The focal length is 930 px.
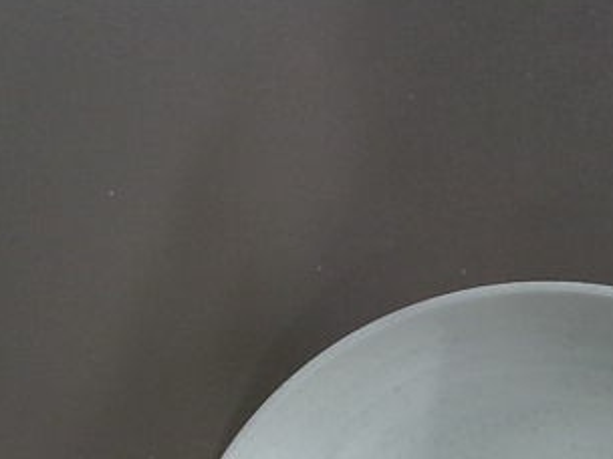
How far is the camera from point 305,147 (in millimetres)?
295

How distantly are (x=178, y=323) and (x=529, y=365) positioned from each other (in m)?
0.11

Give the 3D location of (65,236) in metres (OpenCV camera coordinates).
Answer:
(-0.079, 0.003, 0.316)

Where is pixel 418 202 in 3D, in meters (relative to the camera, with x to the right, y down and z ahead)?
(0.033, -0.008, 0.277)

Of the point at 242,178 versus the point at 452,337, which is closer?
the point at 452,337

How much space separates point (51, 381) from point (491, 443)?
0.14 metres

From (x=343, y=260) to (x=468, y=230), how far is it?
0.127ft

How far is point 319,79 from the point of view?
300mm

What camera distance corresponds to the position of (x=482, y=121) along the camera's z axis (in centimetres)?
27.7

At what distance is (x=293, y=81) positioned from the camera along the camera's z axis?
303 millimetres

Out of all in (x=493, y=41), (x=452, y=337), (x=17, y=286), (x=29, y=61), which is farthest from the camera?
(x=29, y=61)

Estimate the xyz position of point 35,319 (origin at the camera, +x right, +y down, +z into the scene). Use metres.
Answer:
(-0.088, 0.030, 0.311)

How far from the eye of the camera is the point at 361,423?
0.824 feet

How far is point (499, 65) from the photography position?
0.28 meters

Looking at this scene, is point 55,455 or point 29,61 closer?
point 55,455

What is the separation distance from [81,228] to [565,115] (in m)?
0.16

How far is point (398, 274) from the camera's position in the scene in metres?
0.27

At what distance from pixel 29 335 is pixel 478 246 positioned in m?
0.15

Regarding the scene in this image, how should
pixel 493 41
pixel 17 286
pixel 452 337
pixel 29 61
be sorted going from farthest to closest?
pixel 29 61 → pixel 17 286 → pixel 493 41 → pixel 452 337

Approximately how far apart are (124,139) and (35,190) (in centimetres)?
3.6

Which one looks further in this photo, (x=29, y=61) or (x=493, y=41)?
(x=29, y=61)

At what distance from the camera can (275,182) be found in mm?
295

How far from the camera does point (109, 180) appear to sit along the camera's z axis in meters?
0.32
